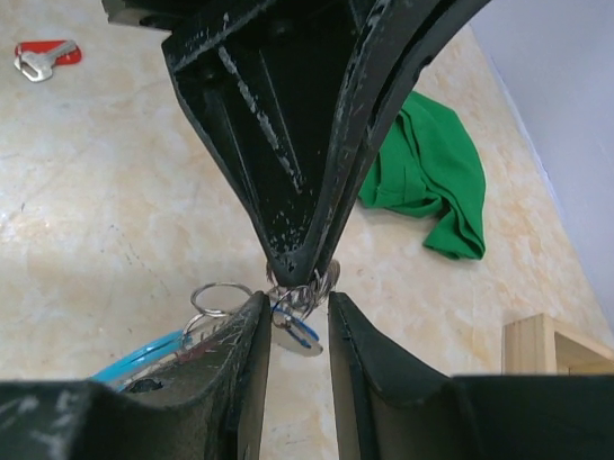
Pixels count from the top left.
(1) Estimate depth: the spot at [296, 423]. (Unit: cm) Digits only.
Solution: 32.7
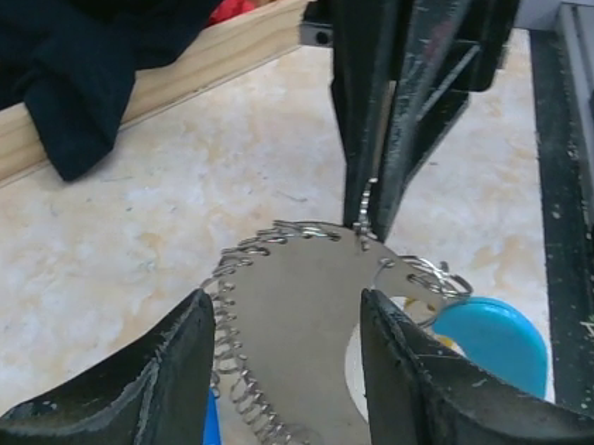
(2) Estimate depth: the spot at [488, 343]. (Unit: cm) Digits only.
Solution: 17.5
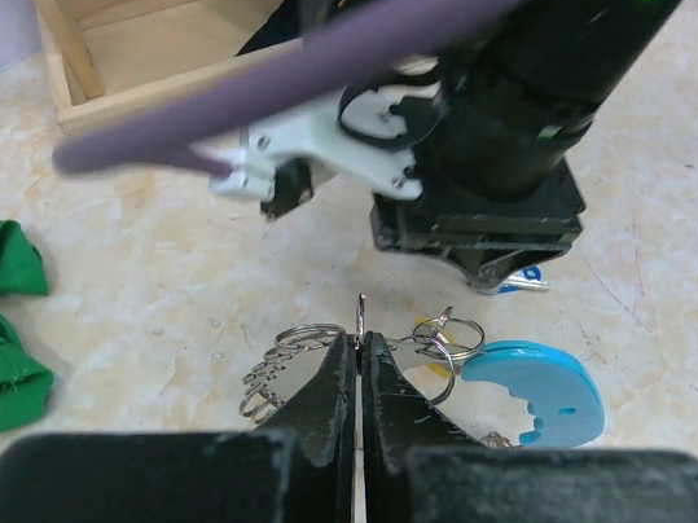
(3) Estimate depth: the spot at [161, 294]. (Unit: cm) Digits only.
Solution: 35.7
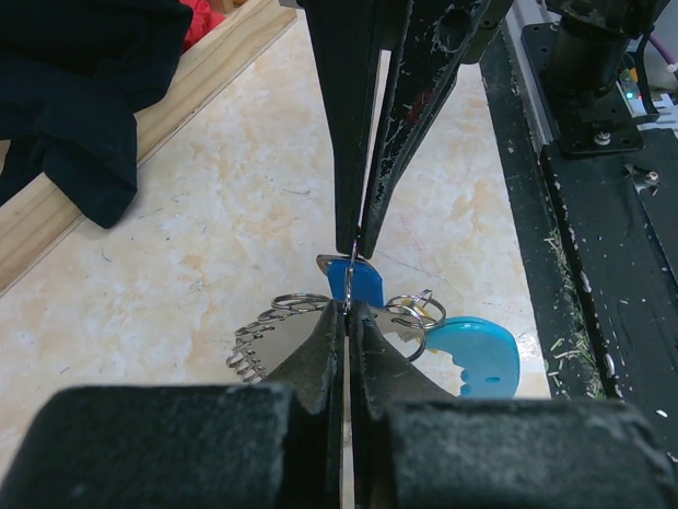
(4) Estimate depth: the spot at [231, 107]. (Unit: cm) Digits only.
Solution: 47.5
